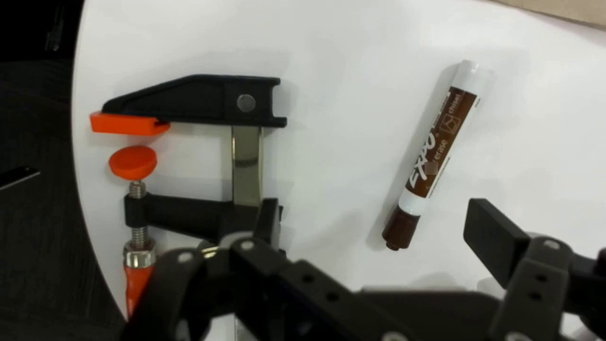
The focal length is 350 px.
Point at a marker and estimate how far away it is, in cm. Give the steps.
Pixel: (474, 77)
Endpoints: (389, 248), (479, 66)
Apparent span = sqrt((479 - 389)^2 + (248 - 66)^2) = 203 px
Real span: about 11.4 cm
Depth = focal length * real span / apparent span = 350 * 11.4 / 203 = 19.7 cm
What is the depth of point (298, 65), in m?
0.194
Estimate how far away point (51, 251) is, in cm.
106.4
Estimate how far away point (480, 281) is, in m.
0.236
